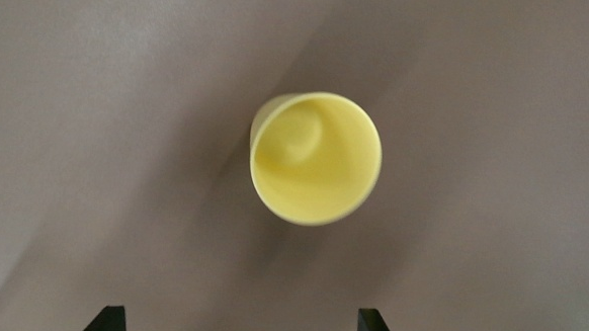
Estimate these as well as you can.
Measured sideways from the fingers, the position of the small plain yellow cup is 4.7 cm to the right.
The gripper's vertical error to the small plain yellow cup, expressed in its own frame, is 6.3 cm up.
